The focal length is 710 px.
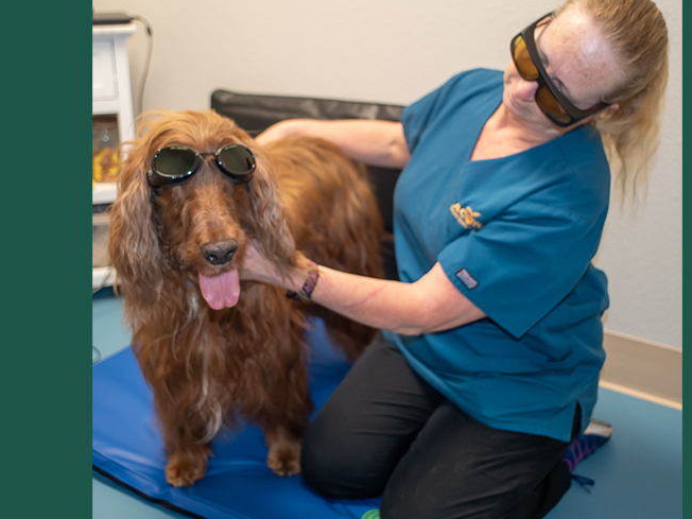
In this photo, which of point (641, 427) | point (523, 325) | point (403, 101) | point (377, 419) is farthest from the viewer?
point (403, 101)

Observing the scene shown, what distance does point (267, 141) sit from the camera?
265cm

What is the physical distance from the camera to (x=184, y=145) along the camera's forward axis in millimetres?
1765

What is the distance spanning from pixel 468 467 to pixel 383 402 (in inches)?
16.0

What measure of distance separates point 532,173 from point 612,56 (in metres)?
0.37

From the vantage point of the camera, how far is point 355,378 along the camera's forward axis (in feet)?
8.15

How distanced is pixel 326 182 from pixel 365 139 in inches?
11.1

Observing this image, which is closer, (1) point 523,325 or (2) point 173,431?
(1) point 523,325

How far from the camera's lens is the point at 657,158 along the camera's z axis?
2749 millimetres

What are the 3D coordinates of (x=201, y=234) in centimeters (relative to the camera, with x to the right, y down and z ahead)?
(-35, -6, 173)

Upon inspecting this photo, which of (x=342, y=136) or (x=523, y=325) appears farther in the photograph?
(x=342, y=136)

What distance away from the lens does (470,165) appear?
6.80 ft

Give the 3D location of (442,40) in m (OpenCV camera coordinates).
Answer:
(0.42, -0.95, 3.07)

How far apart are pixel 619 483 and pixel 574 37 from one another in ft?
5.09

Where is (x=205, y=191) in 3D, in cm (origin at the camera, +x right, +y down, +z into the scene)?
(-35, -17, 177)

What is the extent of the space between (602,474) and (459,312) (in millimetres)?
1001

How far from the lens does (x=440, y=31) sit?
3.04m

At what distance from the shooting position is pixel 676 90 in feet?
8.76

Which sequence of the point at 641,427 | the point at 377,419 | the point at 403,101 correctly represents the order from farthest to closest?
the point at 403,101, the point at 641,427, the point at 377,419

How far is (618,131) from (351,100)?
1467 mm

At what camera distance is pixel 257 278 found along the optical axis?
6.31 feet

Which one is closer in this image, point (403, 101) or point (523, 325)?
point (523, 325)

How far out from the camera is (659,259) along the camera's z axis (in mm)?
2880
